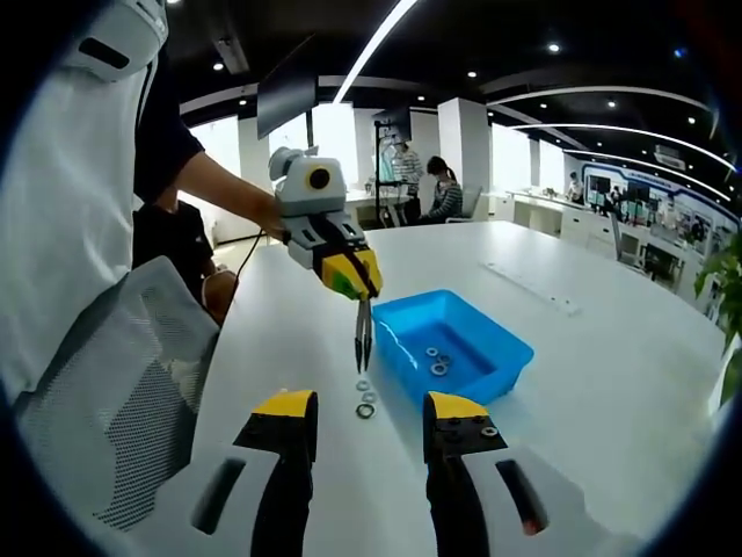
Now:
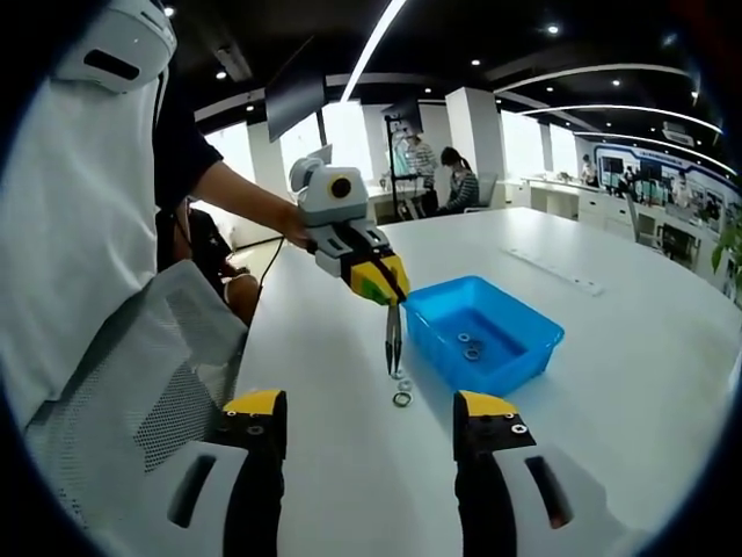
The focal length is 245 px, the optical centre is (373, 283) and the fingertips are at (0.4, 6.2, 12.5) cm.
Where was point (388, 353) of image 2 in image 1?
[357, 351]
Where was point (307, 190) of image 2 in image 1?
[285, 180]
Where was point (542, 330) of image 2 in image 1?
[512, 349]
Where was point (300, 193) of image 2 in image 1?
[278, 182]
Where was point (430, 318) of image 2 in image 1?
[398, 331]
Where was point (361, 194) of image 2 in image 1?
[339, 187]
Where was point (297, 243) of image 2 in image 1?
[273, 234]
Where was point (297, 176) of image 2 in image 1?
[276, 165]
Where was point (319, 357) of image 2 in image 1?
[287, 361]
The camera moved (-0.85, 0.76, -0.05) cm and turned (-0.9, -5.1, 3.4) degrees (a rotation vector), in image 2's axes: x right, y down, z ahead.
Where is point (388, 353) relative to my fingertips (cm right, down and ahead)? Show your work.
In image 1: (357, 351)
Lens distortion: small
Without the rotation = (357, 351) rotated by (0.9, 5.1, -3.4) degrees = (383, 347)
Shift in y = 347 - 353 = -6 px, too small to triangulate
Estimated depth ≈ 22.8 cm
Right of the camera ≈ 1.5 cm
Down from the camera ≈ 6.7 cm
Offset = (right, down, depth) - fingertips = (1.5, 6.7, 22.8) - (0.4, 6.2, 12.5) = (1.1, 0.5, 10.3) cm
Is that point where the fingertips would close? no
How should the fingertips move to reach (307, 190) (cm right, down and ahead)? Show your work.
In image 1: (285, 180)
Lens distortion: too large to triangulate
Estimated depth ≈ 23.9 cm
Right of the camera ≈ -6.9 cm
Down from the camera ≈ -9.7 cm
Offset = (right, down, depth) - fingertips = (-6.9, -9.7, 23.9) - (0.4, 6.2, 12.5) = (-7.3, -15.9, 11.4) cm
Is that point where the fingertips would close? no
